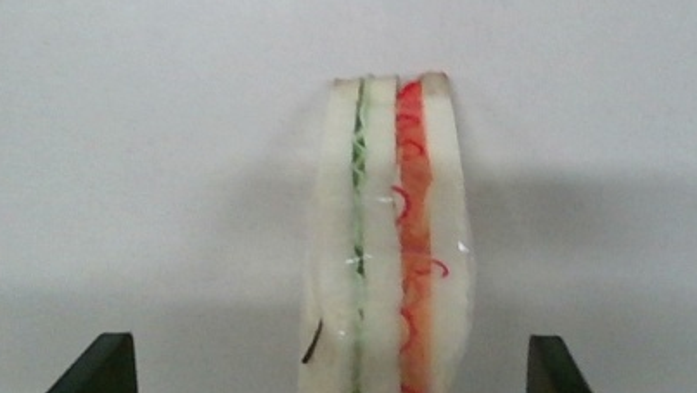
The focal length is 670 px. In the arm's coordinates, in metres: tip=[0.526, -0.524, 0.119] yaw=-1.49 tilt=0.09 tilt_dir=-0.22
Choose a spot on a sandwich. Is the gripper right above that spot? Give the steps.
Sandwich: pixel (388, 296)
Where the gripper would land: (342, 294)
Offset right in the image ≈ 0.014 m
Offset up in the image ≈ -0.001 m
Image right, in the arm's axes = (cos(yaw), sin(yaw)) = (cos(-1.49), sin(-1.49)) = (0.081, -0.997)
Image up, in the arm's axes = (-sin(yaw), cos(yaw)) = (0.997, 0.081)
Move = offset right * image right + offset up * image up = 0.014 * (0.081, -0.997) + (-0.001) * (0.997, 0.081) = (0.000, -0.014) m
New position = tip + move = (0.526, -0.524) + (0.000, -0.014) = (0.526, -0.538) m
Distance to move = sqrt(0.000^2 + (-0.014)^2) = 0.014 m
Lined up (within 0.02 m)? 0.014 < 0.02, so yes
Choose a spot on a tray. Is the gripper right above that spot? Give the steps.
Tray: pixel (89, 87)
Where the gripper would land: (342, 294)
Offset right in the image ≈ -0.104 m
Offset up in the image ≈ 0.062 m
Image right, in the arm's axes = (cos(yaw), sin(yaw)) = (cos(-1.49), sin(-1.49)) = (0.081, -0.997)
Image up, in the arm's axes = (-sin(yaw), cos(yaw)) = (0.997, 0.081)
Move = offset right * image right + offset up * image up = -0.104 * (0.081, -0.997) + 0.062 * (0.997, 0.081) = (0.053, 0.109) m
New position = tip + move = (0.526, -0.524) + (0.053, 0.109) = (0.579, -0.415) m
Distance to move = sqrt(0.053^2 + 0.109^2) = 0.121 m
Lined up (within 0.02 m)? 0.121 >= 0.02, so no
